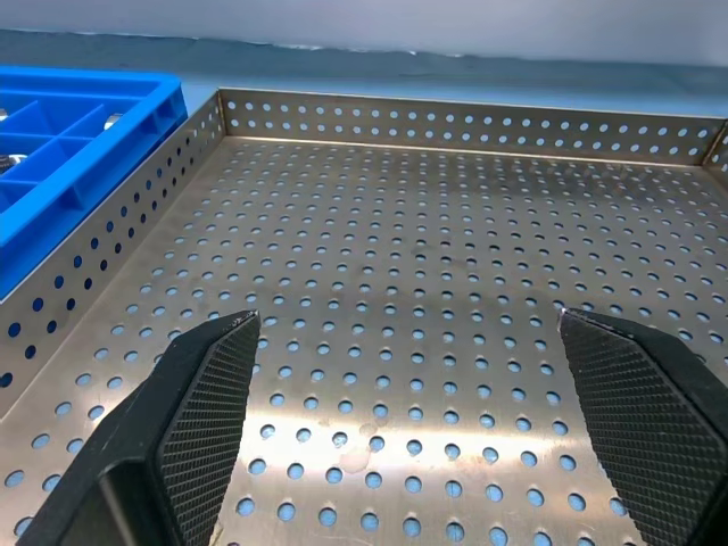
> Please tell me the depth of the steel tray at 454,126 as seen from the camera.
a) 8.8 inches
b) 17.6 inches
b
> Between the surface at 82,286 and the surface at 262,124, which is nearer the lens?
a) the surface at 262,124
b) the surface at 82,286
b
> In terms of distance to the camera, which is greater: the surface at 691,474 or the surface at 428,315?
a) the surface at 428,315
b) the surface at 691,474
a
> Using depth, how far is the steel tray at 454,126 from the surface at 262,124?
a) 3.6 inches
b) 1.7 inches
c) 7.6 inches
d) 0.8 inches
c
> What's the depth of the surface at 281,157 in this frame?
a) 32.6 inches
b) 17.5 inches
b
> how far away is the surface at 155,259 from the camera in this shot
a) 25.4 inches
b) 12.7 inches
b
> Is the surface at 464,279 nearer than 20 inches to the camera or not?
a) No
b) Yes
b
